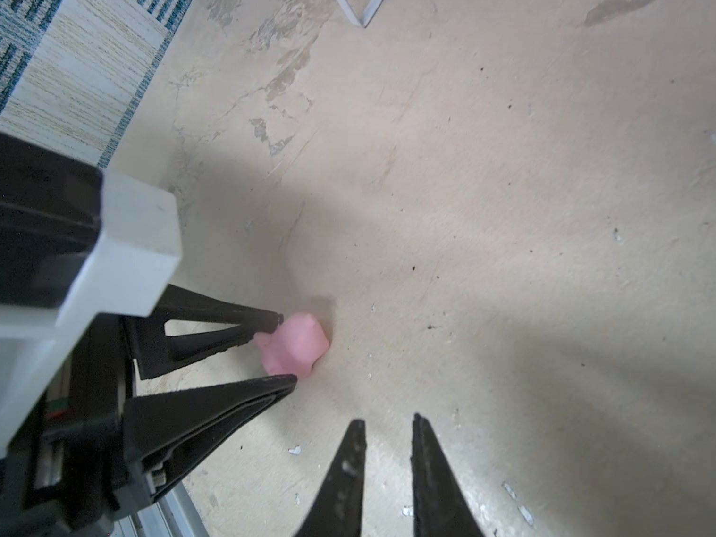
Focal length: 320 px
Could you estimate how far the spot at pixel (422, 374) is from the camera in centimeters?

approx. 16.8 cm

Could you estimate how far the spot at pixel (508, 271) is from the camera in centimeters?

approx. 15.5 cm

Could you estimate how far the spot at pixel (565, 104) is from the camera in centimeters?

approx. 15.7 cm

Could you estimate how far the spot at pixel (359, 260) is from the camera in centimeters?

approx. 20.8 cm

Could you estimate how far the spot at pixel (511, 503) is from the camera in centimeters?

approx. 13.4 cm

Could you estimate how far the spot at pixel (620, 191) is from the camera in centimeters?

approx. 13.5 cm

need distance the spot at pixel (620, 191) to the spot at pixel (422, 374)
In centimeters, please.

approx. 12.6 cm

